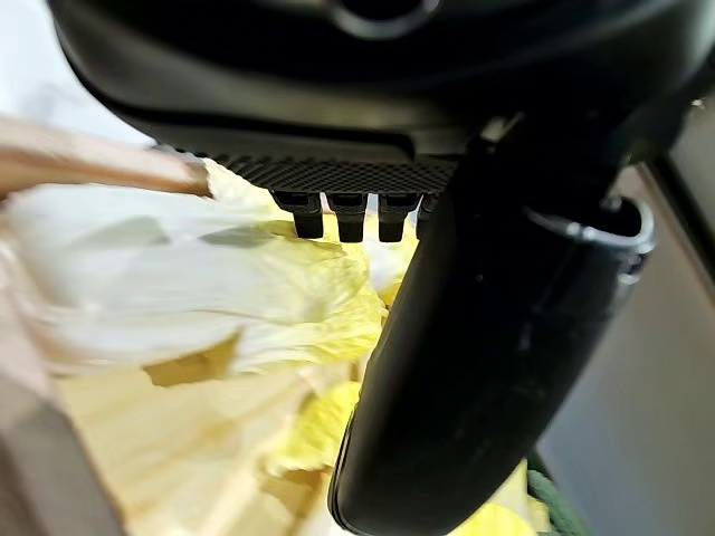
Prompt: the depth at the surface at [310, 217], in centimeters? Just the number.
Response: 15

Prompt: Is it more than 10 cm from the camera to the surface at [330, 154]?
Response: no

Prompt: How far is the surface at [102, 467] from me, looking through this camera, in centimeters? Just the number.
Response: 11

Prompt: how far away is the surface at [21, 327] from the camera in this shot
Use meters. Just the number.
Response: 0.09

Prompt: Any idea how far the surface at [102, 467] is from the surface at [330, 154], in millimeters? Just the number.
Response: 120

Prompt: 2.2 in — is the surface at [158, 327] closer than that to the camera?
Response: no

